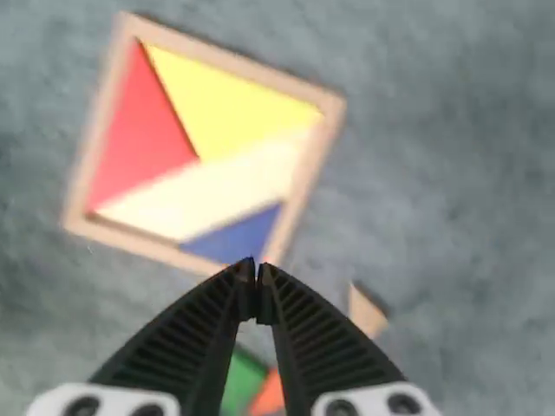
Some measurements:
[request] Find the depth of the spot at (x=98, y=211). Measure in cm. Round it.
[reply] ~22 cm
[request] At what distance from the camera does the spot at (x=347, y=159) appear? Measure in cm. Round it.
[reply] ~22 cm
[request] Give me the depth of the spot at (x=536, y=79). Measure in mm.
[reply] ~206 mm
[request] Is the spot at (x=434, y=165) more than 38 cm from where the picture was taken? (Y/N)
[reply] N
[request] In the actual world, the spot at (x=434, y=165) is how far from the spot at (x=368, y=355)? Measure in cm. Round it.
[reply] ~16 cm
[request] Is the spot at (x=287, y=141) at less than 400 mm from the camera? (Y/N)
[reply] Y
